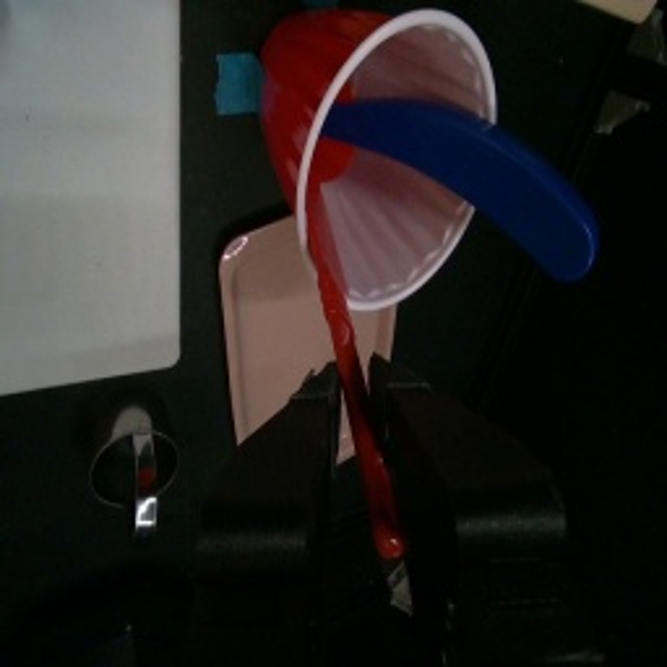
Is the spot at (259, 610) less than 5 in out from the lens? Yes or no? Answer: Yes
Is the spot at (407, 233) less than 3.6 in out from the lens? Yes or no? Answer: No
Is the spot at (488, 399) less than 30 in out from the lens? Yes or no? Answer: Yes
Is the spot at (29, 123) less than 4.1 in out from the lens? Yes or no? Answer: No
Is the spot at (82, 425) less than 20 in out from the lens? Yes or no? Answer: Yes
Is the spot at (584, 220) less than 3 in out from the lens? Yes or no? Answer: No
